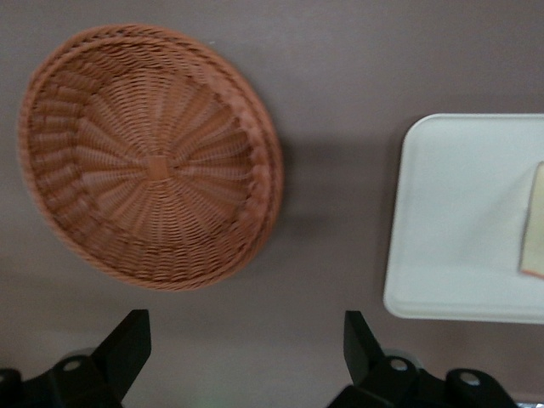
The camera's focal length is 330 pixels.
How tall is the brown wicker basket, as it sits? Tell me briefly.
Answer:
It's 59 mm tall.
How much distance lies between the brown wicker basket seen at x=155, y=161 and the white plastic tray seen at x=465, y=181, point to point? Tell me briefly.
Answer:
Around 365 mm, point to point.
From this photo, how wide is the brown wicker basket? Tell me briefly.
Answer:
It measures about 287 mm.
